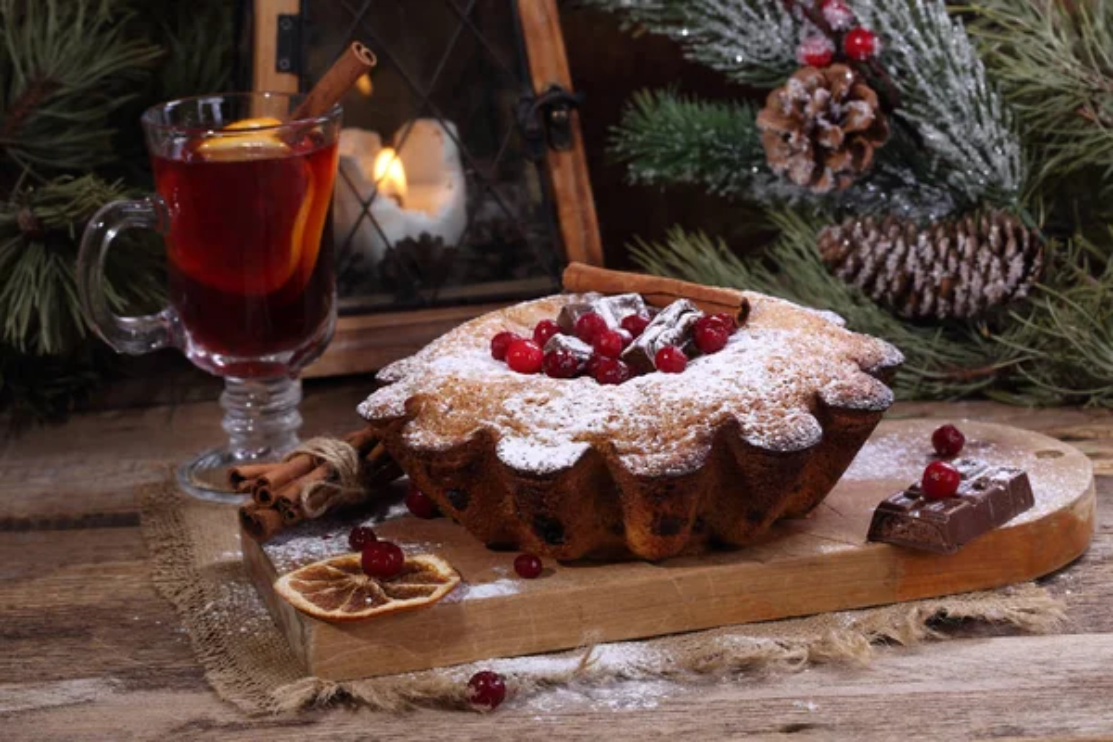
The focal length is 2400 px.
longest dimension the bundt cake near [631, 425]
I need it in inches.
~6.6 inches
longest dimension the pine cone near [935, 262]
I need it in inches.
~3.6 inches
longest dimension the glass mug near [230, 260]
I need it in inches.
~6.2 inches
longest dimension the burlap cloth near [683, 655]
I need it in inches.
~11.2 inches
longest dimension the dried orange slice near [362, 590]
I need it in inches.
~2.3 inches
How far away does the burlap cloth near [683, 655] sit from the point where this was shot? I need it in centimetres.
~76.9 centimetres
